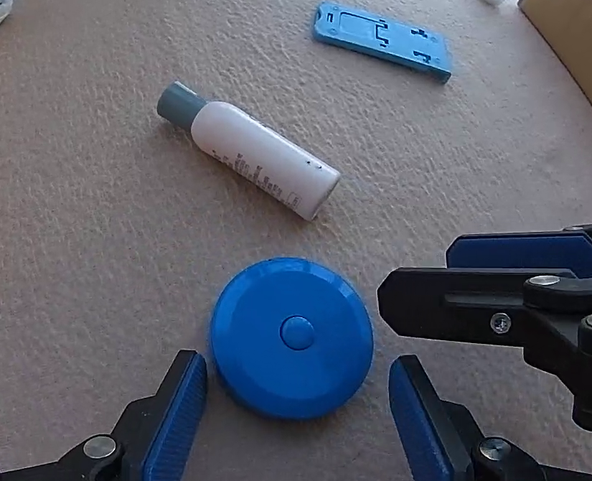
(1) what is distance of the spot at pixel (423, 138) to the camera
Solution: 193 millimetres
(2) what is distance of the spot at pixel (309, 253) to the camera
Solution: 152 millimetres
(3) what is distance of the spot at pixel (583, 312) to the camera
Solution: 69 millimetres
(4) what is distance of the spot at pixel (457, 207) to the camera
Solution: 180 millimetres
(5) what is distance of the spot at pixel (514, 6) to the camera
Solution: 309 millimetres
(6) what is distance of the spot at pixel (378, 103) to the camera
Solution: 196 millimetres
